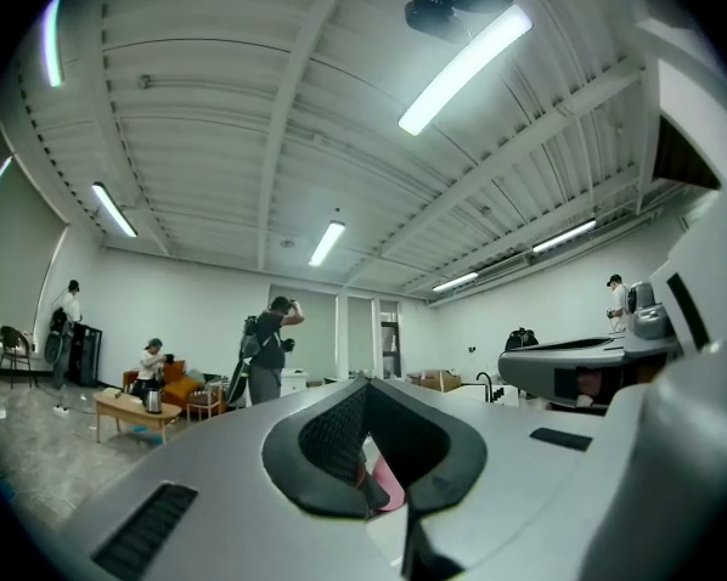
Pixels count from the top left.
Comparing pixel (355, 190) with pixel (483, 285), the nearer to the camera is pixel (355, 190).
Pixel (240, 271) sits 3.36 m from the camera.
The direct distance between pixel (483, 285) and pixel (455, 236) works out to 2.08 m.
The front-to-back separation from pixel (283, 161) back to pixel (455, 236) is 1.30 m.
Comparing pixel (530, 206) with pixel (512, 230), the nearer to the camera is pixel (530, 206).
